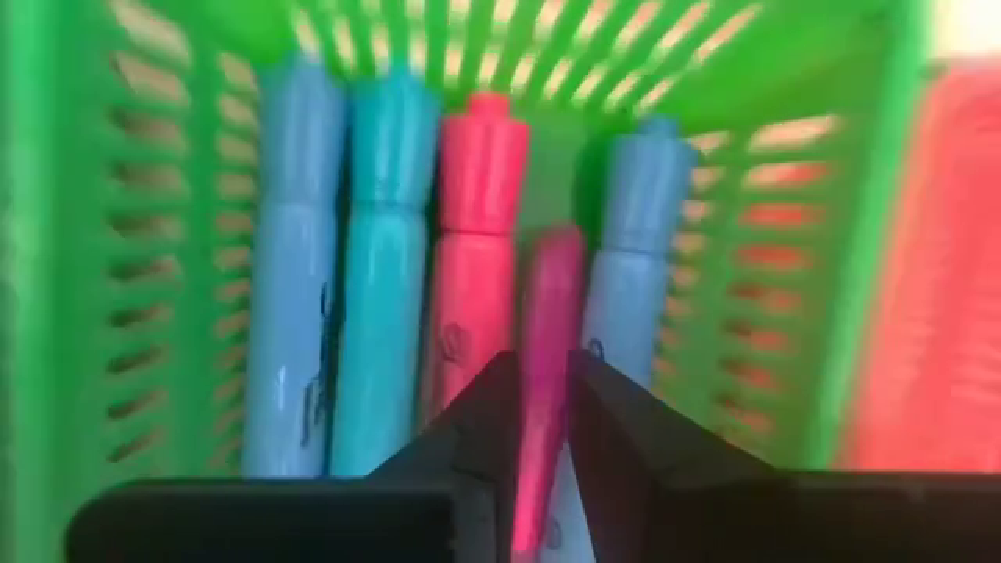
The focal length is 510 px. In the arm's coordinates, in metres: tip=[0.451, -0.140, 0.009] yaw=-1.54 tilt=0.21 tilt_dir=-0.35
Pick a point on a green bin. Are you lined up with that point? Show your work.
Green bin: pixel (64, 235)
Spot straight below the gripper: (544, 370)
Error right in the image ≈ -0.071 m
Error up in the image ≈ 0.031 m
Image right, in the arm's axes = (cos(yaw), sin(yaw)) = (cos(-1.54), sin(-1.54)) = (0.031, -1.000)
Image up, in the arm's axes = (-sin(yaw), cos(yaw)) = (1.000, 0.031)
Move = error right × image right + error up × image up = -0.071 × (0.031, -1.000) + 0.031 × (1.000, 0.031) = (0.029, 0.072) m
Target = tip + move = (0.451, -0.140) + (0.029, 0.072) = (0.480, -0.068) m
Length of the move = √(0.029² + 0.072²) = 0.078 m
Lined up (within 0.02 m)? 0.078 ≥ 0.02, so no
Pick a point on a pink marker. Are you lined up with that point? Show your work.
Pink marker: pixel (549, 305)
Spot straight below the gripper: (544, 370)
Error right in the image ≈ 0.000 m
Error up in the image ≈ 0.014 m
Image right, in the arm's axes = (cos(yaw), sin(yaw)) = (cos(-1.54), sin(-1.54)) = (0.031, -1.000)
Image up, in the arm's axes = (-sin(yaw), cos(yaw)) = (1.000, 0.031)
Move = error right × image right + error up × image up = 0.000 × (0.031, -1.000) + 0.014 × (1.000, 0.031) = (0.014, 0.000) m
Target = tip + move = (0.451, -0.140) + (0.014, 0.000) = (0.465, -0.140) m
Length of the move = √(0.014² + 0.000²) = 0.014 m
Lined up (within 0.02 m)? 0.014 < 0.02, so yes
